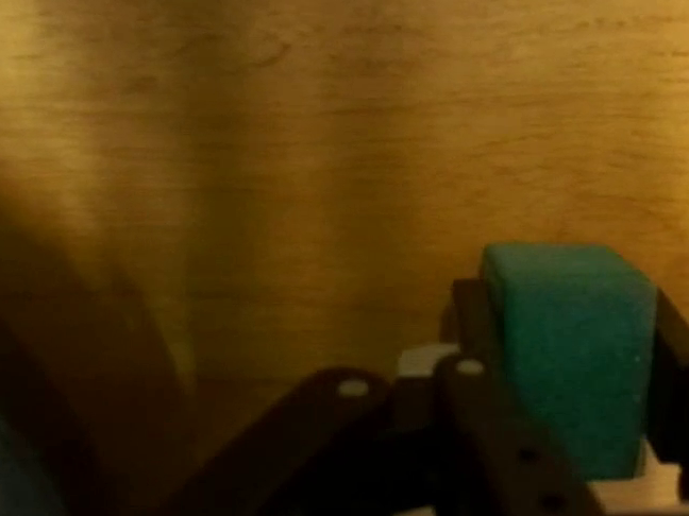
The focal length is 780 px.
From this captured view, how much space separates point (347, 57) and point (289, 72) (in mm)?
13

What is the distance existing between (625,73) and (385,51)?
0.052 metres

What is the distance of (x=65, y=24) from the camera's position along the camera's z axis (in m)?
0.170

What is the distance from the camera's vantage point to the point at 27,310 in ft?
0.605

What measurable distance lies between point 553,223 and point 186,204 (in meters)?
0.082

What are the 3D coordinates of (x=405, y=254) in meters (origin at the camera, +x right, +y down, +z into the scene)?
(0.014, -0.001, 0.177)

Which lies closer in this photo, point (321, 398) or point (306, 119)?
point (321, 398)

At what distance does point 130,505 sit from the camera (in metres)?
0.192

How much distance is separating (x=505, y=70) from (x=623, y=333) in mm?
65

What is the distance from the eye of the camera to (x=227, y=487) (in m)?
0.096

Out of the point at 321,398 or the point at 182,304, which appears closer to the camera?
the point at 321,398

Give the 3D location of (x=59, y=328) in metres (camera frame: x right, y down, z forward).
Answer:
(-0.064, 0.016, 0.184)

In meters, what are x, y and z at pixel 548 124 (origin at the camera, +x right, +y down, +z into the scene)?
(0.045, -0.029, 0.169)

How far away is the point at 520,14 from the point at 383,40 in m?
0.030

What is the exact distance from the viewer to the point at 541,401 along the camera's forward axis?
5.44 inches

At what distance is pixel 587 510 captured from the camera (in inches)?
3.24

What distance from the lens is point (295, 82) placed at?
17.1 centimetres

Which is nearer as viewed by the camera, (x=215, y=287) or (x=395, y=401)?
(x=395, y=401)

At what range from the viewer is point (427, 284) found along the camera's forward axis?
178 mm

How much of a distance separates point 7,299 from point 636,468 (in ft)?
0.460

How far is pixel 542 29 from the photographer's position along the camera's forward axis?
6.52 inches
